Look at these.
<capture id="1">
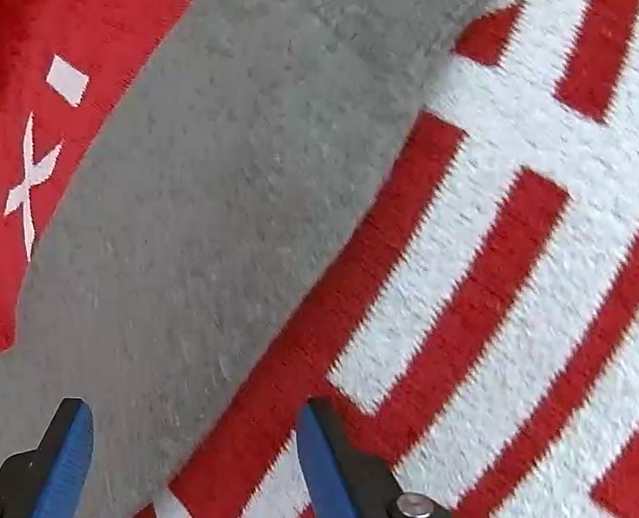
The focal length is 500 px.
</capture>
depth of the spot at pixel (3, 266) Close to 23.4 cm.
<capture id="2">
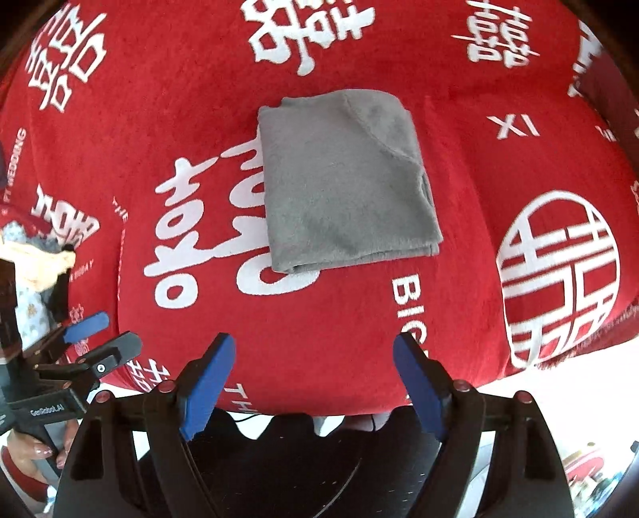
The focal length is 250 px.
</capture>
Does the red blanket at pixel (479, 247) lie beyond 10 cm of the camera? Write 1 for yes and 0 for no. 1
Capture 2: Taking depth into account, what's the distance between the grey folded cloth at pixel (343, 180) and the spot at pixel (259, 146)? About 17.2 cm apart.
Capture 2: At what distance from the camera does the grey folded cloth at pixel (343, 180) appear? Estimated at 29.0 cm.
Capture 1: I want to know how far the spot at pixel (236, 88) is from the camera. The camera is 12.6 cm from the spot at pixel (236, 88).
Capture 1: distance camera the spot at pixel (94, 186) I'd say 14.5 cm.
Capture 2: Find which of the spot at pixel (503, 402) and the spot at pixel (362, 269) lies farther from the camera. The spot at pixel (362, 269) is further away.
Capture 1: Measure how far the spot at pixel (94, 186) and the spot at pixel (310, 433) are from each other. They're about 10.1 cm apart.
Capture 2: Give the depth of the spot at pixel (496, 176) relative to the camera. It's 27.1 cm away.
